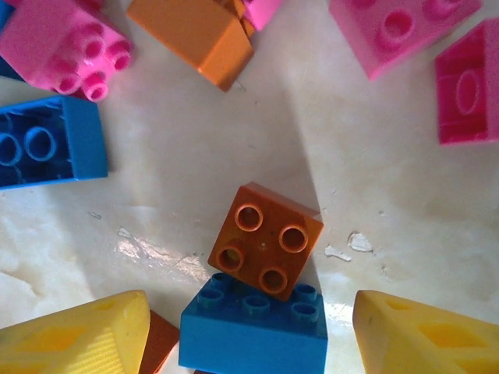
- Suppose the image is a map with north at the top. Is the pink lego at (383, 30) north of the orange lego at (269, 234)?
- yes
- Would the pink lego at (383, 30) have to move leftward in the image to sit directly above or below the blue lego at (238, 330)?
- yes
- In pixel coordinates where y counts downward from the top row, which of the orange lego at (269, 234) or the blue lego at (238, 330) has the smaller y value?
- the orange lego
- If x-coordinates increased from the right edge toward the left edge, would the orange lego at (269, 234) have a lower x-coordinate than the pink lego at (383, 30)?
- no
